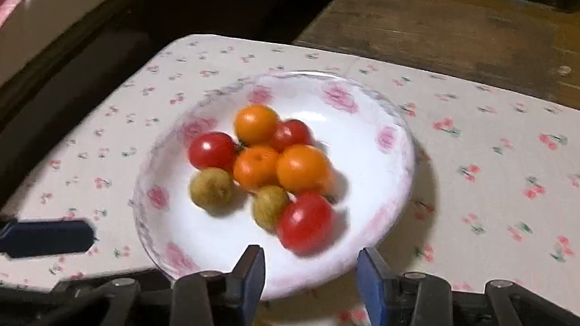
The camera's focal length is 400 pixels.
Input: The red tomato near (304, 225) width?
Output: Roughly 3.6 cm
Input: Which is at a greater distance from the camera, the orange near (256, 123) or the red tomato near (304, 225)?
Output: The orange
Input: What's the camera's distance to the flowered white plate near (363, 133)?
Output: Roughly 27.7 cm
